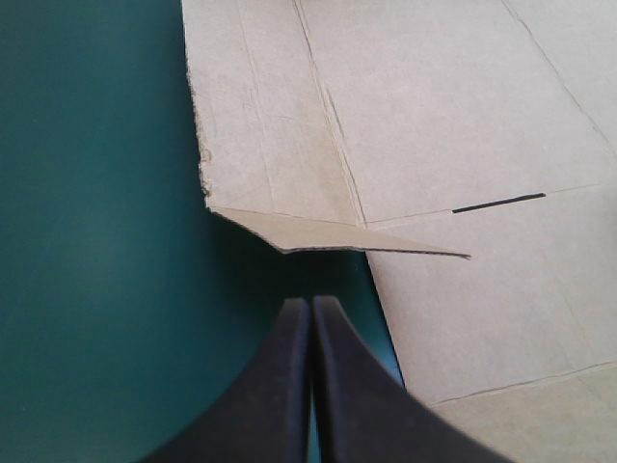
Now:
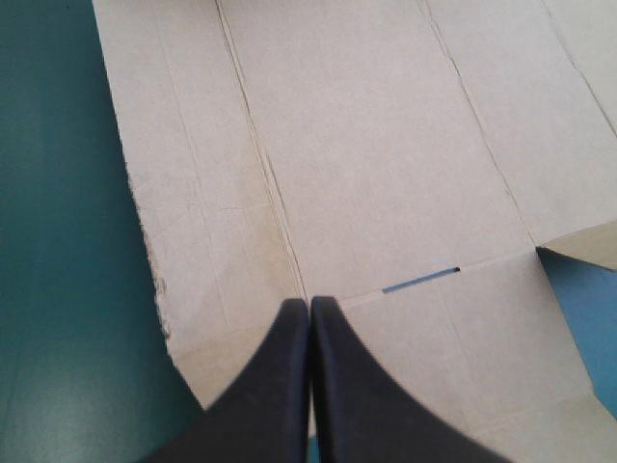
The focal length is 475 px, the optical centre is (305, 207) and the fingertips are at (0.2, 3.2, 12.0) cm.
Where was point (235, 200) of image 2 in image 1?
[292, 113]
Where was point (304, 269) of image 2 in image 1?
[361, 187]
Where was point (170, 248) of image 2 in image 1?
[220, 130]
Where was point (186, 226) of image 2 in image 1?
[239, 118]
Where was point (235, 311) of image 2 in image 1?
[283, 196]
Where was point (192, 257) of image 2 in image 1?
[242, 142]
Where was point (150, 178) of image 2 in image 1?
[209, 75]
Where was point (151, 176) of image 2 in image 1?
[210, 73]
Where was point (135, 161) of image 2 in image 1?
[196, 59]
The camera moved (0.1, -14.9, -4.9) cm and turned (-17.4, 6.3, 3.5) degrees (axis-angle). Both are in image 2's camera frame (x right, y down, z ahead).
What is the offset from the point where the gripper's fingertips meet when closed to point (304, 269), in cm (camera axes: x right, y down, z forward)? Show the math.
Match in image 1: (361, 187)
Lens distortion: small
With the camera's turn undone = (361, 187) rotated by (17.4, -6.3, -3.5) degrees = (304, 34)
Disparity in y = 34 - 269 = -235 px
Pixels from centre = 34 - 207 = -173 px
Depth = (focal length * move down - pixels from centre * move ahead) / disparity = (475 * (-14.9) - (-173) * (-4.9)) / (-235) = (-7077.5 - 847.7) / (-235) = -7925.2 / (-235) = 33.7 cm
Right of the camera = (x - centre x) * depth / focal length = (304 - 305) * 33.7 / 475 = -0.1 cm
Down from the camera = (y - centre y) * depth / focal length = (269 - 207) * 33.7 / 475 = 4.4 cm
From the fingertips = (right, down, depth) - fingertips = (-0.1, 4.4, 33.7) - (0.2, 3.2, 12.0) = (-0.3, 1.2, 21.7) cm
Between the fingers? no
